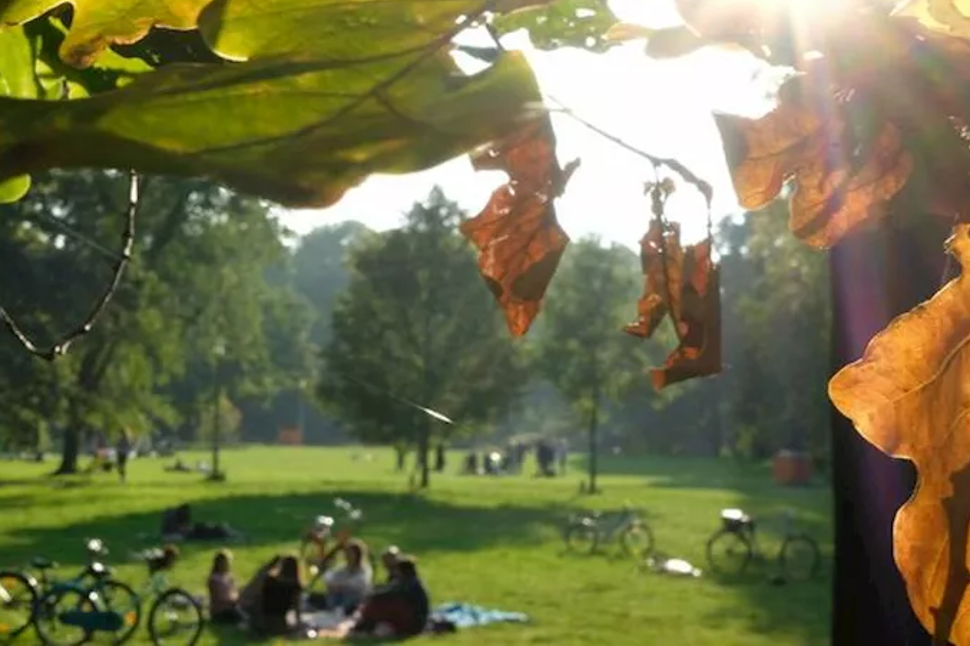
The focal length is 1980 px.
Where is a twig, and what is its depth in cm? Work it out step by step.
Position in the image: (101, 298)
Edge pixels: (33, 355), (141, 175)
Span in pixels = √((141 - 33)² + (355 - 175)²) = 210 px
Actual span ≈ 7.3 cm
Depth = focal length · actual span / span in pixels = 1980 · 7.3 / 210 = 68.8 cm
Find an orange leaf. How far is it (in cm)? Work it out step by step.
Position in the image: (520, 221)
Edge pixels: (513, 333), (527, 123)
Span in pixels = √((527 - 513)² + (333 - 123)²) = 210 px
Actual span ≈ 5.3 cm
Depth = focal length · actual span / span in pixels = 1980 · 5.3 / 210 = 50.0 cm
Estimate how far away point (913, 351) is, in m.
0.507
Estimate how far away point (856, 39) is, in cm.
42.2
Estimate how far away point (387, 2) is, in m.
0.434
